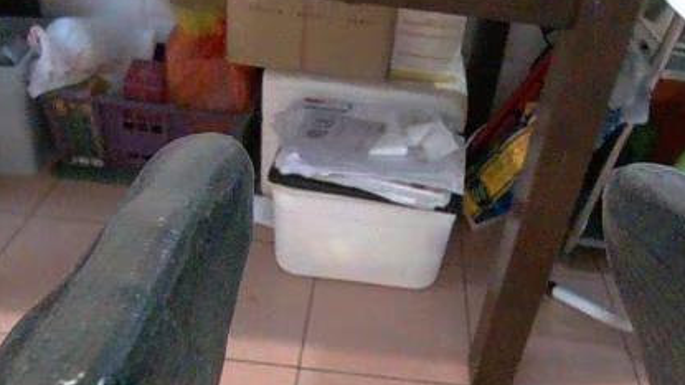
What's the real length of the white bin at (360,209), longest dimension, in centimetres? 29.0 cm
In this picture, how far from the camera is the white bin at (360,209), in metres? 1.075 m
